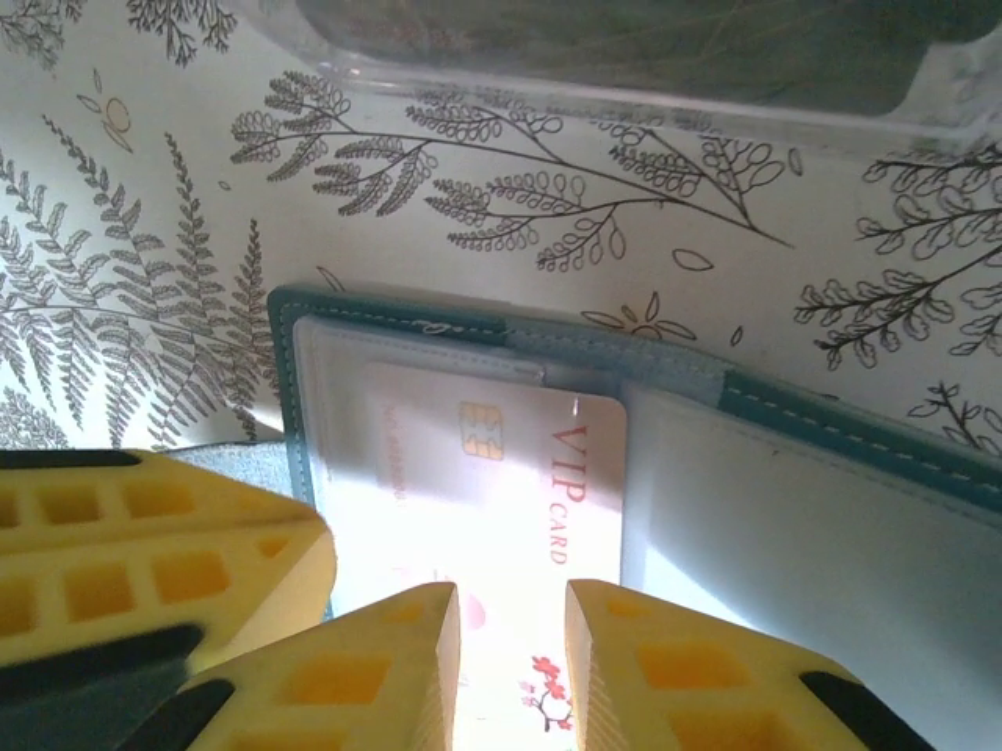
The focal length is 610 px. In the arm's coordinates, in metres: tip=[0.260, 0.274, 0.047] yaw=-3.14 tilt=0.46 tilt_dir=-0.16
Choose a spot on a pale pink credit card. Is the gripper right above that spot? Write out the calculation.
Pale pink credit card: pixel (501, 454)
Spot straight below the gripper: (572, 518)
Gap right in the image ≈ -0.015 m
Gap up in the image ≈ 0.010 m
Image right, in the arm's axes = (cos(yaw), sin(yaw)) = (cos(-3.14), sin(-3.14)) = (-1.000, -0.002)
Image up, in the arm's axes = (-sin(yaw), cos(yaw)) = (0.002, -1.000)
Move = gap right × image right + gap up × image up = -0.015 × (-1.000, -0.002) + 0.010 × (0.002, -1.000) = (0.015, -0.010) m
Target = tip + move = (0.260, 0.274) + (0.015, -0.010) = (0.275, 0.264) m
Length of the move = √(0.015² + (-0.010)²) = 0.018 m
Lined up (within 0.02 m)? 0.018 < 0.02, so yes
